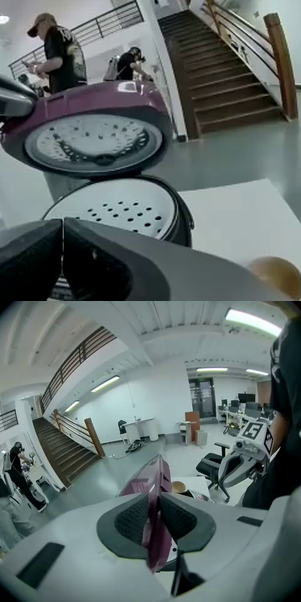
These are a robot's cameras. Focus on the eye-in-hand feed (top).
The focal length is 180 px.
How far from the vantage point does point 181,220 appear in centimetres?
29.4

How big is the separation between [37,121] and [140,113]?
0.417 feet

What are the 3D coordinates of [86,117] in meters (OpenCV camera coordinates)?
(-0.072, -0.039, 0.206)

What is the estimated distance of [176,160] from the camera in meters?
2.239

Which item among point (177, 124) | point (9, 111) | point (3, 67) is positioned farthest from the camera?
point (177, 124)

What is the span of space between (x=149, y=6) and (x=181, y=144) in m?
1.785

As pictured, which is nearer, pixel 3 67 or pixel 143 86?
pixel 143 86

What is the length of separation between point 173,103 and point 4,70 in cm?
208.6

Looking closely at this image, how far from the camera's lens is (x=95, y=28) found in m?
5.653

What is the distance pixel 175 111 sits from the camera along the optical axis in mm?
2526

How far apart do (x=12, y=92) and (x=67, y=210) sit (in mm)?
274

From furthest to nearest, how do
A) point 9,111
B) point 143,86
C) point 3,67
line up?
point 3,67, point 143,86, point 9,111

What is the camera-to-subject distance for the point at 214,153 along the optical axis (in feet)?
7.142

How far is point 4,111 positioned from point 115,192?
0.931 ft

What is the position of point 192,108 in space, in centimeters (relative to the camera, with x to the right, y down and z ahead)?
(53.6, -50.8, 246.3)

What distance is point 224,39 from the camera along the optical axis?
12.460 ft

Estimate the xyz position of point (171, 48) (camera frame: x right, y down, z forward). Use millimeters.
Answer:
(331, -1225, 2235)

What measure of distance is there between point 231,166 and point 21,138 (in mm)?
1897

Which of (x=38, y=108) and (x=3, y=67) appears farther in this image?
(x=3, y=67)

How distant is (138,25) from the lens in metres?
5.607

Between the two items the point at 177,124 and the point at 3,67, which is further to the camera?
the point at 177,124

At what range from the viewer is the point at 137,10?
557.8 cm

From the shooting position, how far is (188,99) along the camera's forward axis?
7.983ft
